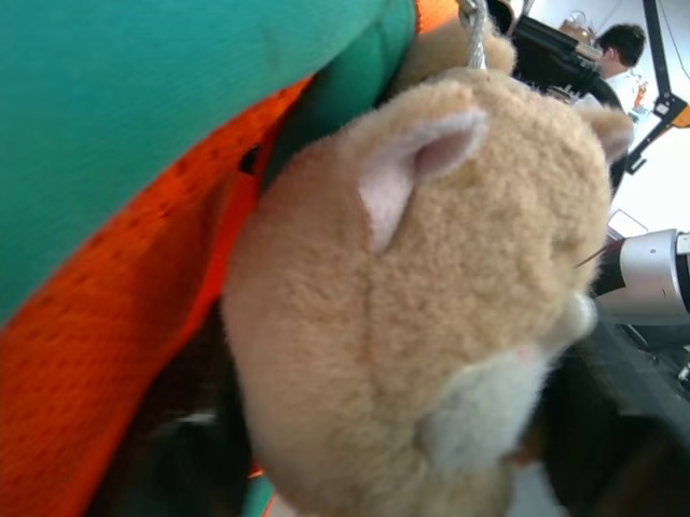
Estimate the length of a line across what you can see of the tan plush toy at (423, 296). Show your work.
Real size ≈ 5.7 cm
Edge pixels: (231, 258), (589, 330)
Size in pixels = sqrt((589 - 231)^2 + (330 - 258)^2) = 365 px
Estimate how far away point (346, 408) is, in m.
0.06
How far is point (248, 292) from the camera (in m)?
0.06
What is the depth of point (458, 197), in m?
0.06
